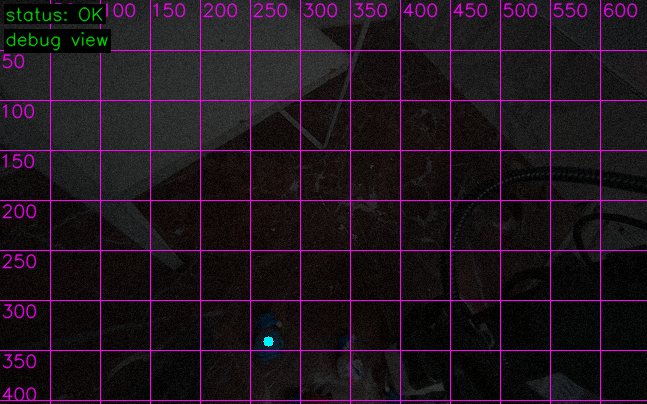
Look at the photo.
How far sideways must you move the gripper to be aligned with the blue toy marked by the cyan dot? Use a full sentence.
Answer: Taken left-right from the claw, the blue toy marked by the cyan dot is located 58 mm left.
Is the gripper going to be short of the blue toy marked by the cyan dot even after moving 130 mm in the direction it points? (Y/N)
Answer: N.
